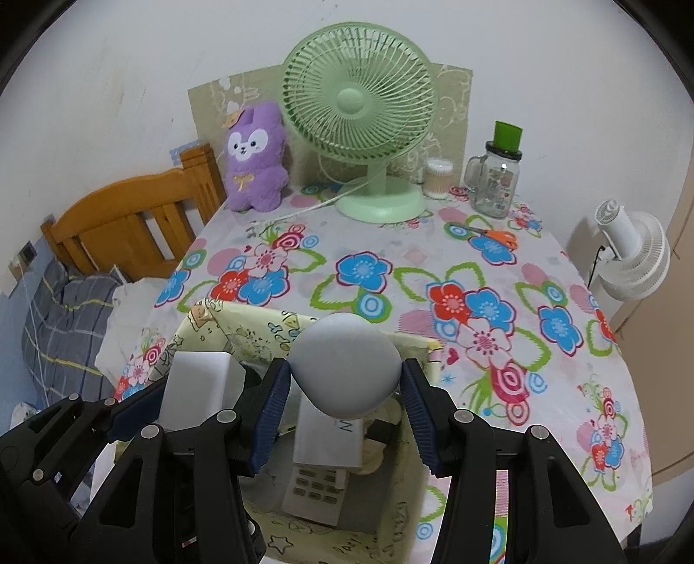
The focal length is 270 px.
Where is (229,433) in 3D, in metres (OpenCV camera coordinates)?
(-0.035, 0.042, 0.068)

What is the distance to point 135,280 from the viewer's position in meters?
0.73

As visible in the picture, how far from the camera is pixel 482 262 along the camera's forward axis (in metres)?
0.36

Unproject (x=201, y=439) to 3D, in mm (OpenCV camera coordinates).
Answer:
(-42, 42, 62)

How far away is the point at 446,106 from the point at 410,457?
0.58 metres

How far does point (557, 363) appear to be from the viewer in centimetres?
23.8

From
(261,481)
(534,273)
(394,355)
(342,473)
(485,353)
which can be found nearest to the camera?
(394,355)

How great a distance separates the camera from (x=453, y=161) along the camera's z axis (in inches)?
19.79

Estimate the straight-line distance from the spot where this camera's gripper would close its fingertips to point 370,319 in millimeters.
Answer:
175

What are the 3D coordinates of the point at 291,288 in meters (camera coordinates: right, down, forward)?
(-0.070, -0.012, 0.345)

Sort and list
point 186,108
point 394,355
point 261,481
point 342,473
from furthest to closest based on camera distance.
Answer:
1. point 186,108
2. point 261,481
3. point 342,473
4. point 394,355

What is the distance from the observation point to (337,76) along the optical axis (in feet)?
0.80

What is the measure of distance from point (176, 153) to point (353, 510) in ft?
2.41

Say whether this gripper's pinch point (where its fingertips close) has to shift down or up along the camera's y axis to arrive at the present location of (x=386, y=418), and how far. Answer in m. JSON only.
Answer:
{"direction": "down", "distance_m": 0.057}

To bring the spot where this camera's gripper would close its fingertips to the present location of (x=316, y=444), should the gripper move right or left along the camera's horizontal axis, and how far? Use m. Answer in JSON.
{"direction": "left", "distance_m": 0.019}

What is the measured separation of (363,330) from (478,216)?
0.44 m

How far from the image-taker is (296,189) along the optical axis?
551 millimetres

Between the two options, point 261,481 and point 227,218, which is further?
point 227,218

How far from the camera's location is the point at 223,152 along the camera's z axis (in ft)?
1.63

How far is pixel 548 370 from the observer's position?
0.23 metres

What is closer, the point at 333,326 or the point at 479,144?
the point at 333,326

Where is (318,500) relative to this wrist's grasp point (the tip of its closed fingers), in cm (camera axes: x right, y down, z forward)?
(-2.0, 11.3, 2.5)

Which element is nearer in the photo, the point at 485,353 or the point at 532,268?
the point at 485,353

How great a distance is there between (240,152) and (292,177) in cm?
15.2

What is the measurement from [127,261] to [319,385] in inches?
36.66

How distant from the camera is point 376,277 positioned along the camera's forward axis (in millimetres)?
351

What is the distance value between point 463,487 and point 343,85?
36.4 cm
